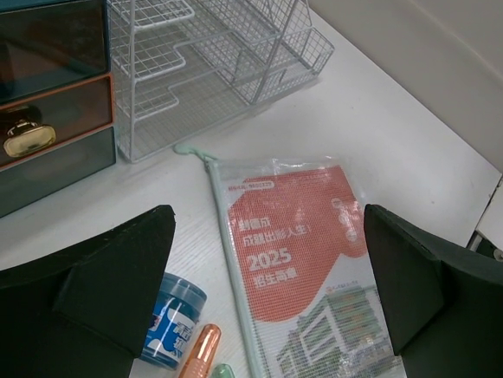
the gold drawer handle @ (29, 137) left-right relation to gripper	Left.
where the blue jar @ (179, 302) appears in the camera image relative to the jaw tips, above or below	Below.
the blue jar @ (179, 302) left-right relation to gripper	Left.
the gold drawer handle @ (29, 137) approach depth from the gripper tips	12 centimeters.
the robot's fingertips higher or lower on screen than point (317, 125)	Lower.
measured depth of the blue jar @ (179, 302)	32 centimeters.
